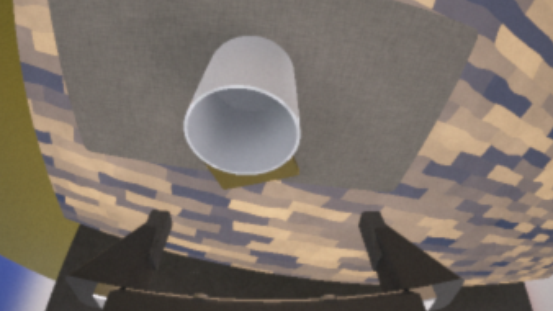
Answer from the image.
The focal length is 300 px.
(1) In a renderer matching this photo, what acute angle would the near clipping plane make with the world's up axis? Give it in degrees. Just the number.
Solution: 45
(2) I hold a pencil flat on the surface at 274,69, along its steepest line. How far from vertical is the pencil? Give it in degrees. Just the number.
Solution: 1
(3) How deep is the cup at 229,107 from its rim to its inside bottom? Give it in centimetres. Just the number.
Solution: 8
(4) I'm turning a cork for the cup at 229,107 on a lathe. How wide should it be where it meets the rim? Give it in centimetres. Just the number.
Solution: 7
